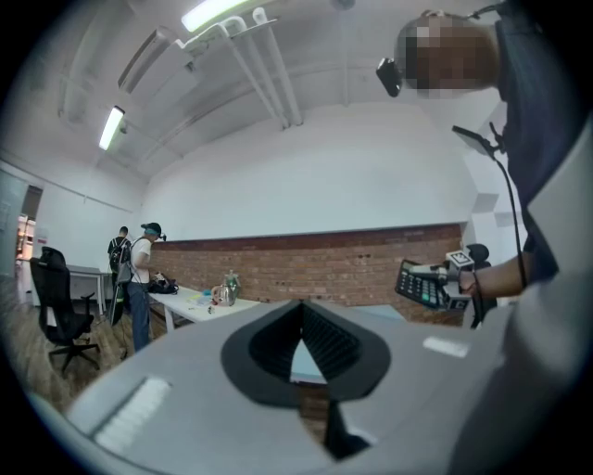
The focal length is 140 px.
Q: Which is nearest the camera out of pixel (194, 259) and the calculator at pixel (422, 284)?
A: The calculator at pixel (422, 284).
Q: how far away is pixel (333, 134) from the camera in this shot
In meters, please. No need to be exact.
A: Around 1.3 m.
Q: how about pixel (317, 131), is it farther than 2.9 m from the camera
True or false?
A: False.
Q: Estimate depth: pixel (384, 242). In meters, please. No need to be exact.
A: Around 1.1 m.
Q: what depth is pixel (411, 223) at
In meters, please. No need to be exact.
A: Around 1.0 m.
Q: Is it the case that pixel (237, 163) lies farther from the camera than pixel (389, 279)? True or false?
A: True.
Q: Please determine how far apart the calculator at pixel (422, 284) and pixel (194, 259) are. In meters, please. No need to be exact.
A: Around 2.2 m.
